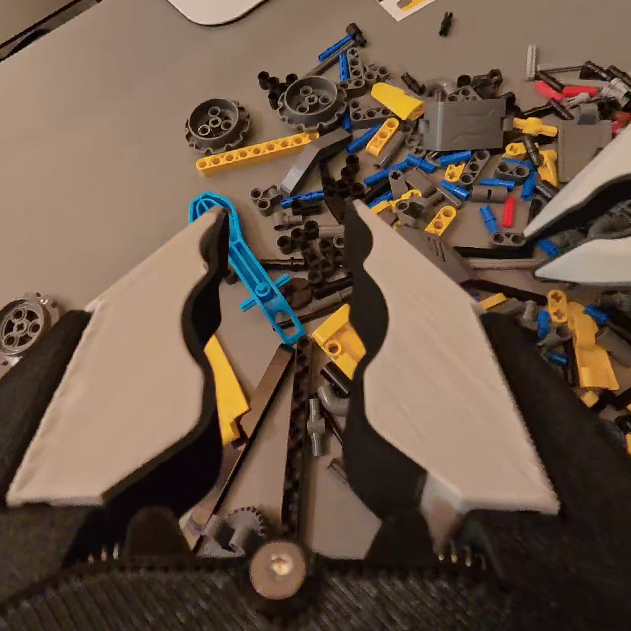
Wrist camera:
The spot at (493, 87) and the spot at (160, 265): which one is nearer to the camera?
The spot at (160, 265)
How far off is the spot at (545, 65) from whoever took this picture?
10.3 inches
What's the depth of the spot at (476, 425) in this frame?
3.0 inches
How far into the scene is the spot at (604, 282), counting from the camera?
7.0 inches
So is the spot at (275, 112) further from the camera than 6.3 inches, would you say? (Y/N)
Y
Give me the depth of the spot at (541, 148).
9.9 inches
